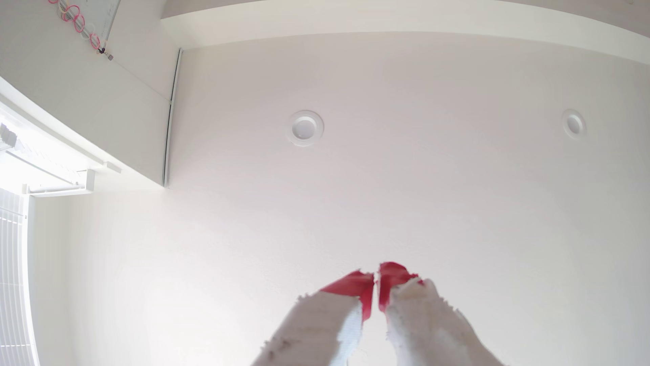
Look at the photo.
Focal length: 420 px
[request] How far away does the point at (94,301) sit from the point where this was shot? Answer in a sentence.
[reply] I'd estimate 80.5cm.
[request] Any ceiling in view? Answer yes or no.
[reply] yes
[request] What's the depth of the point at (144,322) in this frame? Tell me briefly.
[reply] 78.4cm from the camera.
